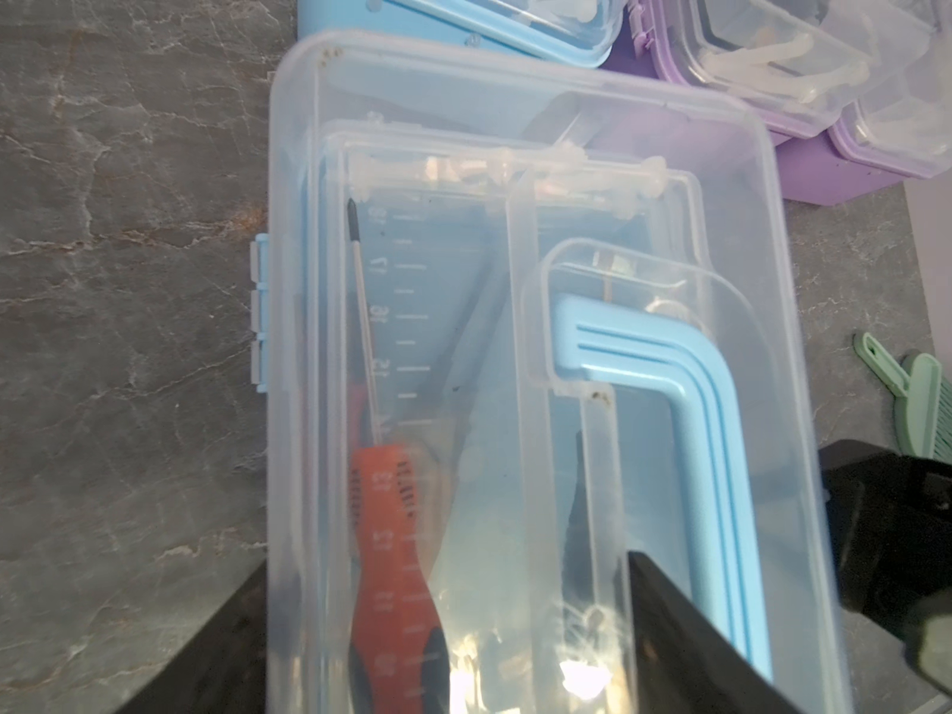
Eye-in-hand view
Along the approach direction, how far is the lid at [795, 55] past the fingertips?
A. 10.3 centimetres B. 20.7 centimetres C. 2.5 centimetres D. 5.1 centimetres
B
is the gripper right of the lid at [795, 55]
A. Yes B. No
B
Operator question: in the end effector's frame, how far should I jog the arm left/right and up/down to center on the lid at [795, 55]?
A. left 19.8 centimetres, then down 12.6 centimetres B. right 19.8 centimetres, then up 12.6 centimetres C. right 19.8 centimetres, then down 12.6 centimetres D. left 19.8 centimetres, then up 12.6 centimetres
B
